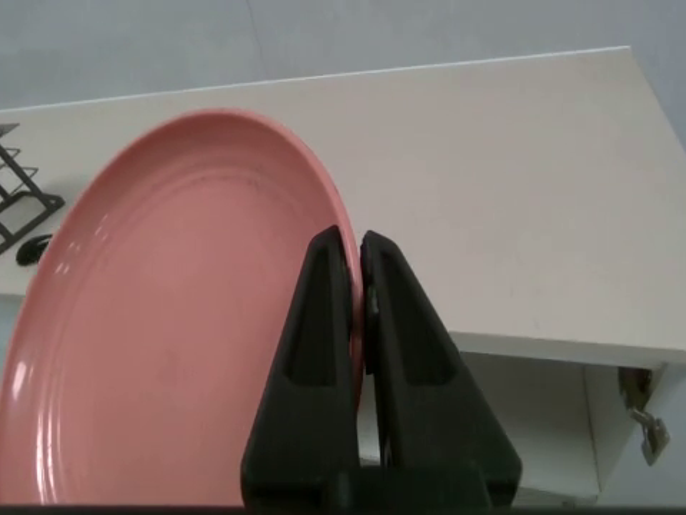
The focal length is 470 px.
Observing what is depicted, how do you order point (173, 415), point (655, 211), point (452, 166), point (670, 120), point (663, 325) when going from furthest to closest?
1. point (670, 120)
2. point (452, 166)
3. point (655, 211)
4. point (663, 325)
5. point (173, 415)

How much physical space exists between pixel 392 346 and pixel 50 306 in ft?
0.494

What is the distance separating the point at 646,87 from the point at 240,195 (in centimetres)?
69.0

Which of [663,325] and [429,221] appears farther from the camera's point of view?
[429,221]

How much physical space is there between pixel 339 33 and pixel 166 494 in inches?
32.79

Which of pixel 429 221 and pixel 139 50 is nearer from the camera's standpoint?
pixel 429 221

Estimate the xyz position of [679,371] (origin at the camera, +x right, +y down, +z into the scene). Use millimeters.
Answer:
(263, 89, 376)

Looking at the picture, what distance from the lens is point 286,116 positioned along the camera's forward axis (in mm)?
778

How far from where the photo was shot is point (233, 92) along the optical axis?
35.99 inches

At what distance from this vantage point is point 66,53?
3.178 ft

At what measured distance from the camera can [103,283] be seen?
0.174 metres

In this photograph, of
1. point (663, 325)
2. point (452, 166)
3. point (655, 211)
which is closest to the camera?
point (663, 325)

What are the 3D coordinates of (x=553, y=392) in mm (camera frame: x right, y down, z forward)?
(314, 203, 710)

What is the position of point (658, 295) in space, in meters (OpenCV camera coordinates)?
(0.254, 0.031, 0.386)

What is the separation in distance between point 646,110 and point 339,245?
25.32 inches

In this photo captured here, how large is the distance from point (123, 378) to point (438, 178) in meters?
0.467

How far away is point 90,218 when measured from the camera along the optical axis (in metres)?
0.172

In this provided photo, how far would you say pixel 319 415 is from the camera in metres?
0.073

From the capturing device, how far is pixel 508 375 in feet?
2.436

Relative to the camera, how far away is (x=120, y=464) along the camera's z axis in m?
0.153

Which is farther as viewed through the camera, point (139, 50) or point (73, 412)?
point (139, 50)

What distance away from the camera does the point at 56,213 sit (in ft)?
2.215

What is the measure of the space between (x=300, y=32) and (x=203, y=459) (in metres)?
0.842
